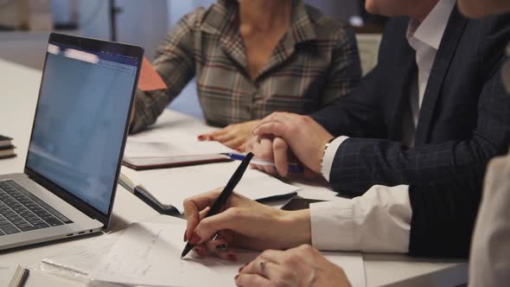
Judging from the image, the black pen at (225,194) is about 0.16m long.
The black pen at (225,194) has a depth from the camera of 1.14m.
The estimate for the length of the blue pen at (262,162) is 0.13m.
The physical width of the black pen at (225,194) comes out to 0.01m.
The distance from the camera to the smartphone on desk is 1.26m.
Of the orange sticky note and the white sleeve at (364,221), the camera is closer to the white sleeve.
